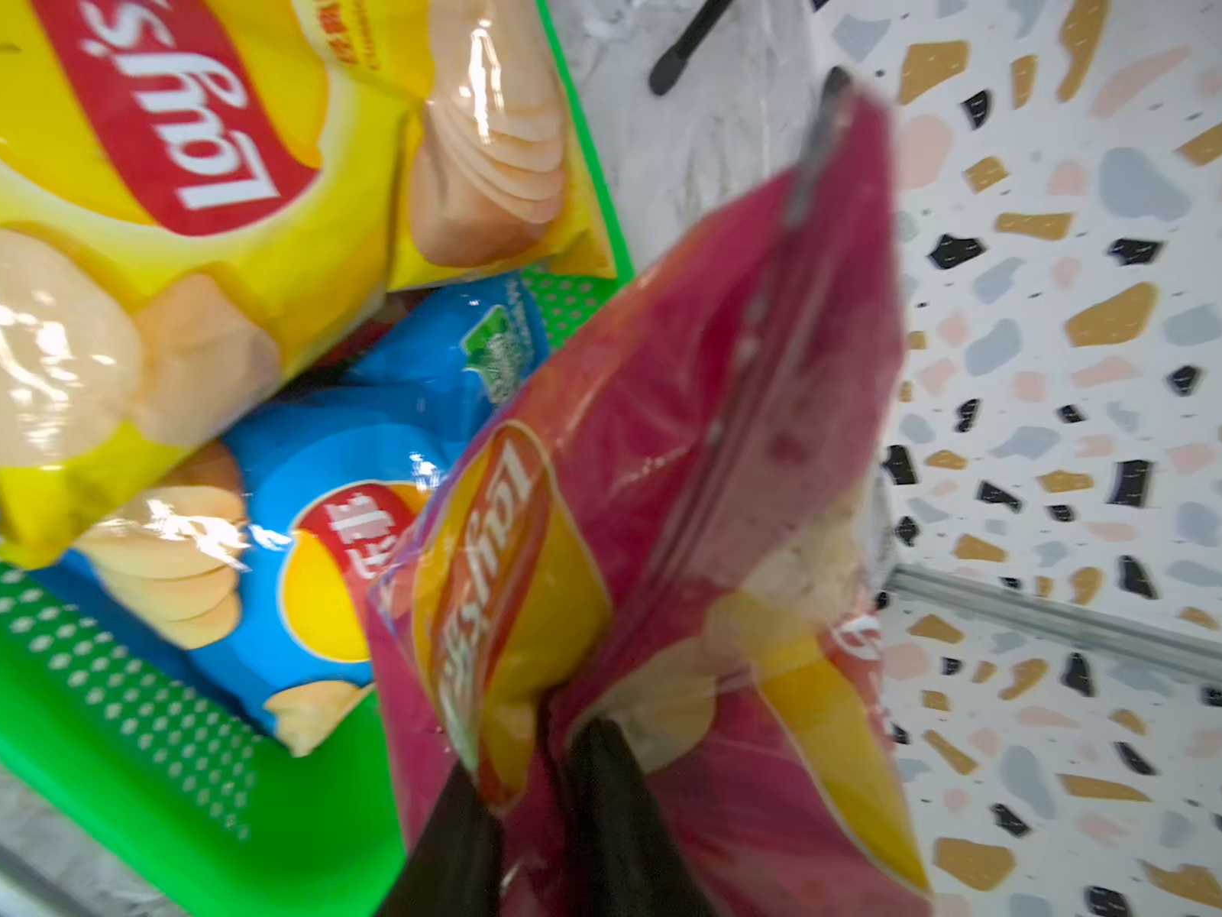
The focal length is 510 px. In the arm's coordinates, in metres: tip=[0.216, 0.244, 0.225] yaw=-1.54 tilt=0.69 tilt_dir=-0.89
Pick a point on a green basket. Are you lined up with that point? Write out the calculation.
Green basket: at (263, 832)
Going straight down, the gripper lands at: (373, 574)
Gap right in the picture ≈ -0.039 m
Gap up in the picture ≈ -0.088 m
Picture right, in the arm's axes = (cos(yaw), sin(yaw)) = (cos(-1.54), sin(-1.54)) = (0.031, -1.000)
Picture up, in the arm's axes = (-sin(yaw), cos(yaw)) = (1.000, 0.031)
Move = gap right × picture right + gap up × picture up = -0.039 × (0.031, -1.000) + (-0.088) × (1.000, 0.031) = (-0.089, 0.036) m
Goal = tip + move = (0.216, 0.244) + (-0.089, 0.036) = (0.127, 0.280) m
Distance to move = √((-0.089)² + 0.036²) = 0.096 m
Lined up (within 0.02 m)? 0.096 ≥ 0.02, so no
